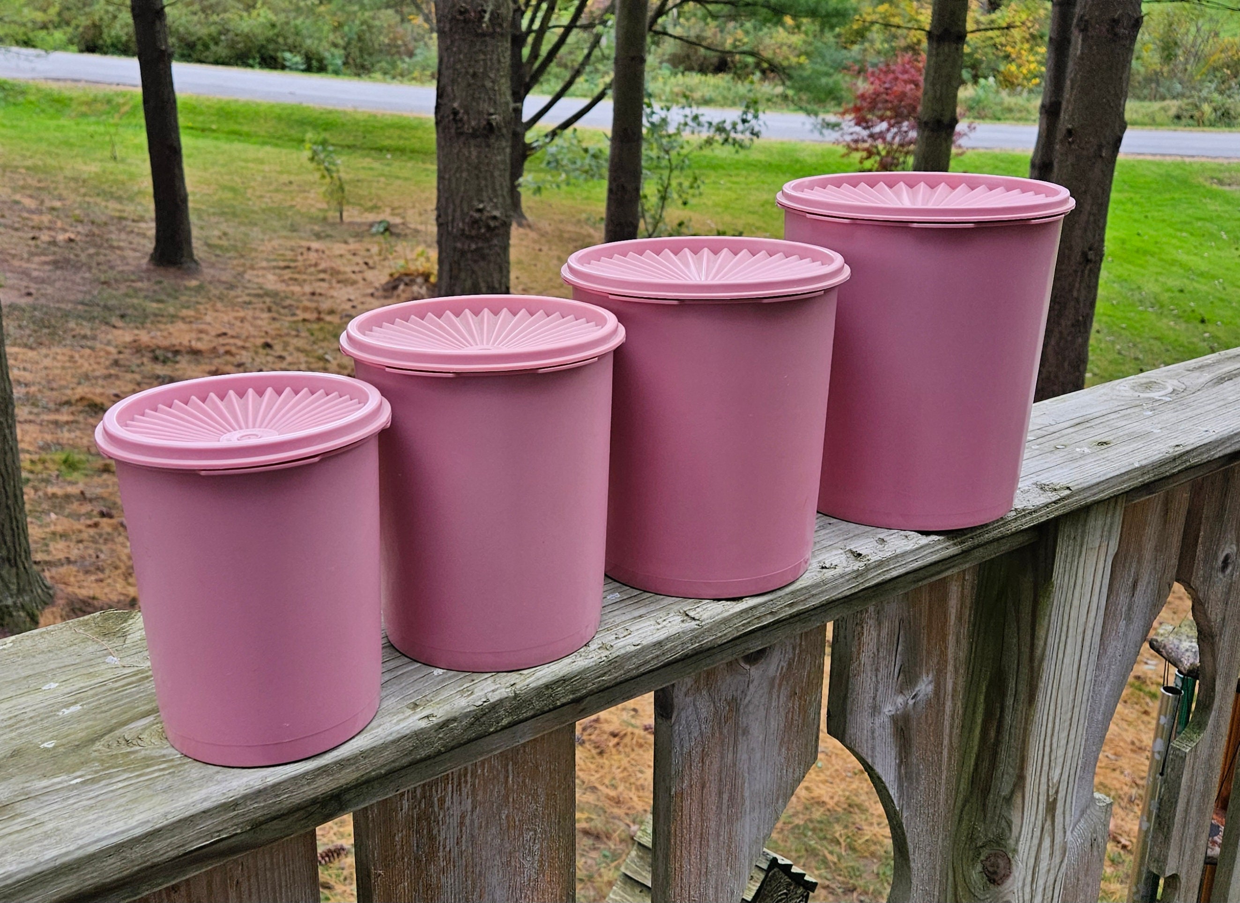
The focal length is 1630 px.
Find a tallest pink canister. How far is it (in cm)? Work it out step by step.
Pixel: (930, 339)
Endpoints: (920, 527), (938, 173)
Apparent span = sqrt((938 - 920)**2 + (527 - 173)**2) = 354 px
Real span ~ 20.6 cm
Depth = focal length * real span / apparent span = 1630 * 20.6 / 354 = 94.9 cm
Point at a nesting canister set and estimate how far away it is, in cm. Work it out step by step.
Pixel: (579, 448)
Endpoints: (148, 604), (1048, 284)
Apparent span = sqrt((1048 - 148)**2 + (604 - 284)**2) = 955 px
Real span ~ 48.0 cm
Depth = focal length * real span / apparent span = 1630 * 48.0 / 955 = 81.9 cm
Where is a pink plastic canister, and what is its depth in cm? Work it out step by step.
Pixel: (254, 558)
Endpoints: (240, 376), (273, 763)
Apparent span = sqrt((273 - 240)**2 + (763 - 376)**2) = 388 px
Real span ~ 17.3 cm
Depth = focal length * real span / apparent span = 1630 * 17.3 / 388 = 72.7 cm
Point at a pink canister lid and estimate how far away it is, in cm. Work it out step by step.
Pixel: (925, 197)
Endpoints: (779, 195), (1074, 202)
Apparent span = sqrt((1074 - 779)**2 + (202 - 195)**2) = 295 px
Real span ~ 17.7 cm
Depth = focal length * real span / apparent span = 1630 * 17.7 / 295 = 97.8 cm
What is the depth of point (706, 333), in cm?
82.7
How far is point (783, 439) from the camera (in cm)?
86.4
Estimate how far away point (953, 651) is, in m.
1.080
